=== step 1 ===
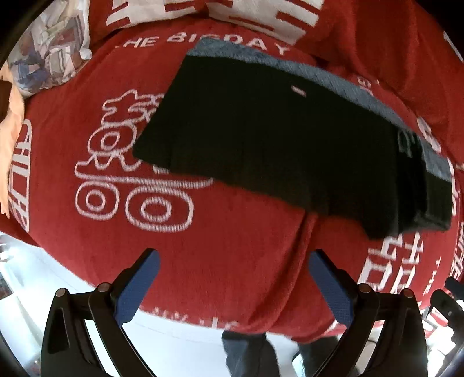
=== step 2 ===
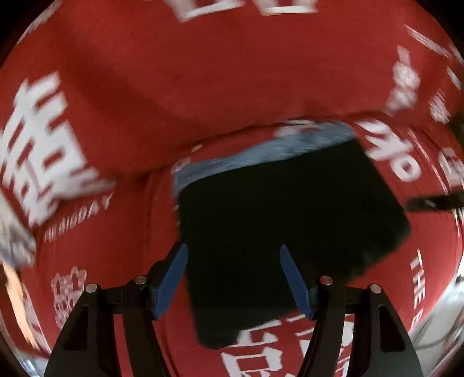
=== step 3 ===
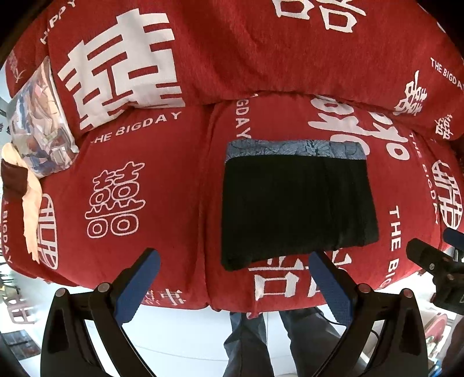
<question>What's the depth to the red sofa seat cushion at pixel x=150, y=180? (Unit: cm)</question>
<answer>37.6</answer>
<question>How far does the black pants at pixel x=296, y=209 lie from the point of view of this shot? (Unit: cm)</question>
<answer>26.9</answer>
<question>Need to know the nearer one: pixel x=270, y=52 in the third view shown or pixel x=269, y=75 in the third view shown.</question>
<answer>pixel x=270, y=52 in the third view shown</answer>
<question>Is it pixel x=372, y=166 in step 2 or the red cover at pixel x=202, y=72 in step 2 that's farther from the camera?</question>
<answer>pixel x=372, y=166 in step 2</answer>
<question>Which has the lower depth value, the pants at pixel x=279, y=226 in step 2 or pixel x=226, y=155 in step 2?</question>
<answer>pants at pixel x=279, y=226 in step 2</answer>
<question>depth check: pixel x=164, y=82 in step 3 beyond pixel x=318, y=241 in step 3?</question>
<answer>Yes.</answer>
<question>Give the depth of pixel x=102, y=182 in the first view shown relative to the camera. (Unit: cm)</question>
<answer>17.5</answer>
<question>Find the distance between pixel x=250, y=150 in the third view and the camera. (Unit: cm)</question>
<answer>29.6</answer>
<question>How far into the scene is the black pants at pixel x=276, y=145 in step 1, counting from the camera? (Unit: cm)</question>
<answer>17.8</answer>
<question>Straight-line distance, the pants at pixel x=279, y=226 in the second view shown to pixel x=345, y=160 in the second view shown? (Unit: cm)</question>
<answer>17.0</answer>
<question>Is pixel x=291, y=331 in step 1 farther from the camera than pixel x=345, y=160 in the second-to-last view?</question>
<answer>No.</answer>
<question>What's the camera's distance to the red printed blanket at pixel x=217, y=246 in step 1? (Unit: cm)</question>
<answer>19.2</answer>
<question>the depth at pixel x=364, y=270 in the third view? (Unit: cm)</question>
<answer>30.3</answer>
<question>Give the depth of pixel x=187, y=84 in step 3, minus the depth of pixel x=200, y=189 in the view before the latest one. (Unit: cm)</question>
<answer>7.5</answer>
